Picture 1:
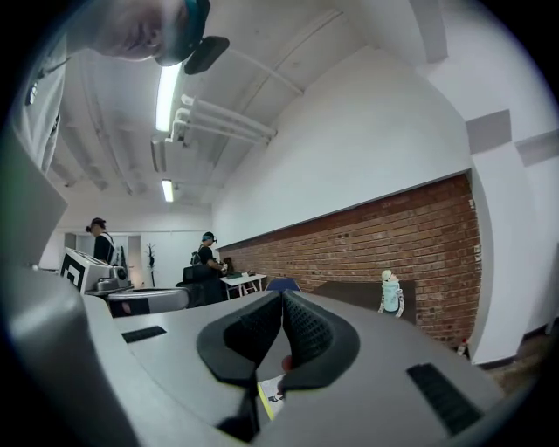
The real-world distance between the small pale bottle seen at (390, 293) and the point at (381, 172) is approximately eighty-eight centimetres.
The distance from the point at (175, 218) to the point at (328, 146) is five hundred twenty centimetres.
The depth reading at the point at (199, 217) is four hundred fifty-seven centimetres.
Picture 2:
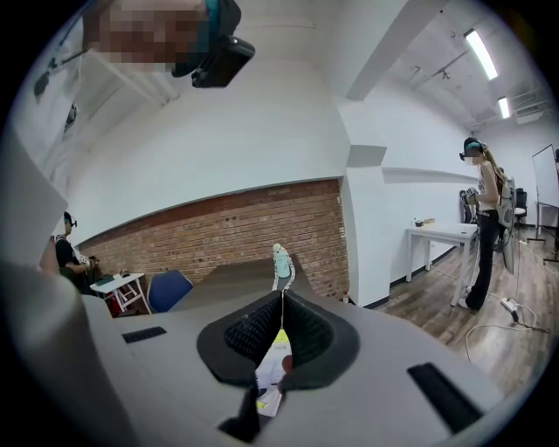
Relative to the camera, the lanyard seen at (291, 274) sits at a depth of eighty-nine centimetres.
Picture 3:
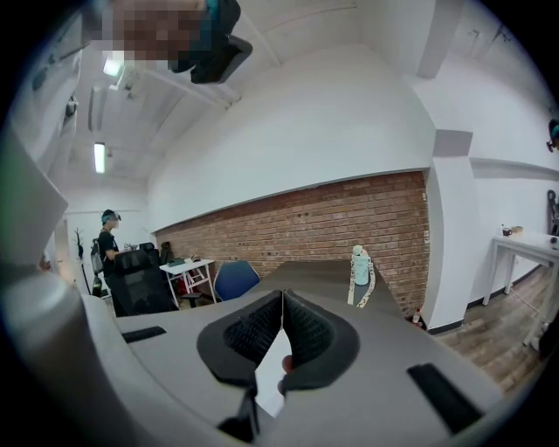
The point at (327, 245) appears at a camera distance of one hundred twenty-two centimetres.
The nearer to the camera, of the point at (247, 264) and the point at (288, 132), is the point at (288, 132).
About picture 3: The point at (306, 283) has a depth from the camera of eighty-three centimetres.
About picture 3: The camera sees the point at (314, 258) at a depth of one hundred twenty-eight centimetres.
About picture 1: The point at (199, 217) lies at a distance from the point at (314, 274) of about four hundred seventy-four centimetres.
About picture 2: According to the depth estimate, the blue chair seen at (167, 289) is ninety-seven centimetres from the camera.
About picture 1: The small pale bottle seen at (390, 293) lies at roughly fifty-six centimetres from the camera.
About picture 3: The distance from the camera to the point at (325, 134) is one hundred centimetres.
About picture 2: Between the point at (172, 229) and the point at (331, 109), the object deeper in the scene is the point at (172, 229).
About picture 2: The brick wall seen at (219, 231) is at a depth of one hundred thirty-two centimetres.
